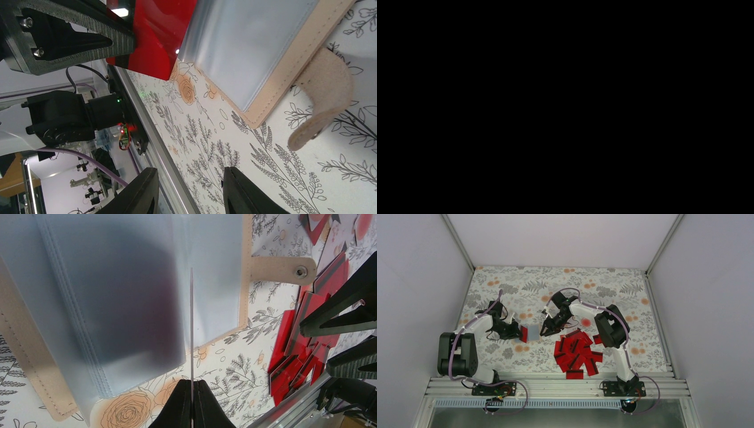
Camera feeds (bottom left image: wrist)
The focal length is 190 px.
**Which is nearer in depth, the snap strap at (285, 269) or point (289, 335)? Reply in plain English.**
Looking at the snap strap at (285, 269) and point (289, 335), the camera sits closer to the snap strap at (285, 269).

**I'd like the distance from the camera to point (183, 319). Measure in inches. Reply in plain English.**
In camera coordinates, point (183, 319) has a depth of 5.0 in.

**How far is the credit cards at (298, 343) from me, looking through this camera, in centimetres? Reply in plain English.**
The depth of the credit cards at (298, 343) is 26.9 cm.

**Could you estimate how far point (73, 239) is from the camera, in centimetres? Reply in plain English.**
In this image, the depth of point (73, 239) is roughly 7.4 cm.

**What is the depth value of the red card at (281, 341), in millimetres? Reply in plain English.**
The red card at (281, 341) lies at roughly 245 mm from the camera.

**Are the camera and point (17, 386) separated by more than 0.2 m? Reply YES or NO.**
NO

